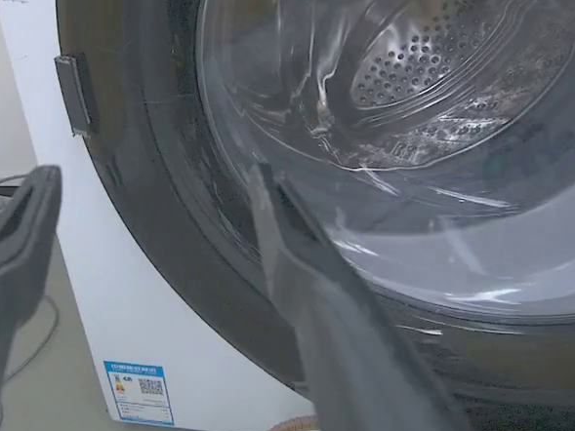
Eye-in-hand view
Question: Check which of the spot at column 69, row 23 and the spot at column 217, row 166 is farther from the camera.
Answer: The spot at column 217, row 166.

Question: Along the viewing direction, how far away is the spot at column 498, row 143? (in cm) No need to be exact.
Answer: 41 cm.

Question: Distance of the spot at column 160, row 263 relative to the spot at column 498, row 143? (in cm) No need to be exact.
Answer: 28 cm.

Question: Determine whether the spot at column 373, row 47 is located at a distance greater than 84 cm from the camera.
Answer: No.

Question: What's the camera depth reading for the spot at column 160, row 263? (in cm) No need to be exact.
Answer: 39 cm.

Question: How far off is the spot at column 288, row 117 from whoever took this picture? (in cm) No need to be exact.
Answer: 39 cm.

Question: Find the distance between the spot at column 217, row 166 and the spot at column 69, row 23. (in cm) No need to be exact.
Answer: 15 cm.

